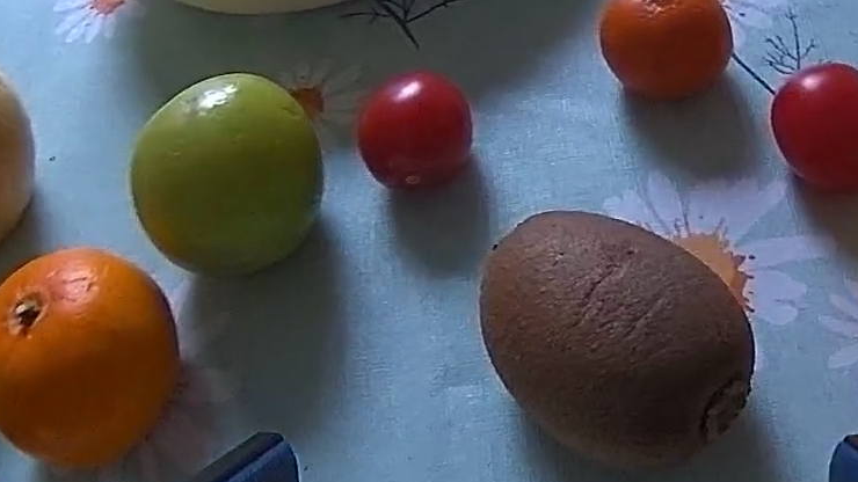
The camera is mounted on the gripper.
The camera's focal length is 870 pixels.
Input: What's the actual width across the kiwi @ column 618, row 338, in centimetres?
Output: 6.6
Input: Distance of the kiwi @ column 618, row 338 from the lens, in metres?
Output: 0.173
